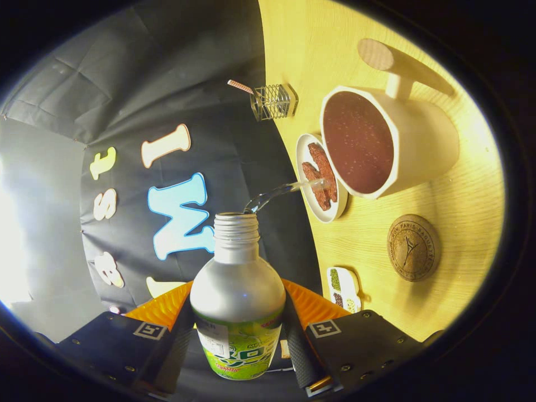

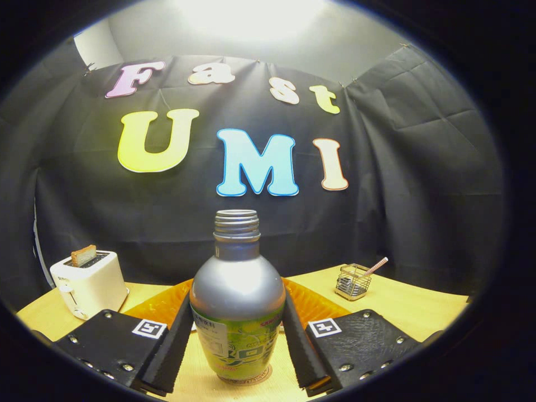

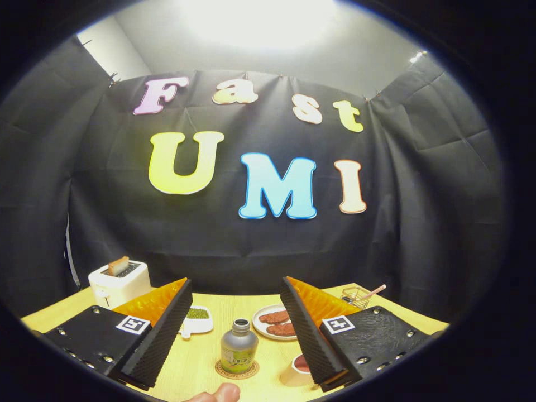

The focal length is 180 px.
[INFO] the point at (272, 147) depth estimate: 740 mm
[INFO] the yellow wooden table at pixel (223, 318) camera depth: 383 mm
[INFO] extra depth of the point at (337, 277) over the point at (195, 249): 134 mm
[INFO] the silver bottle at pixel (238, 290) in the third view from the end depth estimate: 88 mm
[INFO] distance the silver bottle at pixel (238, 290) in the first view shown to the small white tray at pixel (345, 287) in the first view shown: 305 mm
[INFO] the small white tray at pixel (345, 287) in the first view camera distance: 300 mm
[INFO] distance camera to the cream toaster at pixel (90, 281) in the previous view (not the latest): 178 mm
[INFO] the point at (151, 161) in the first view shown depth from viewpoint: 695 mm
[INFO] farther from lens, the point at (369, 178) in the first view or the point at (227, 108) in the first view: the point at (227, 108) in the first view
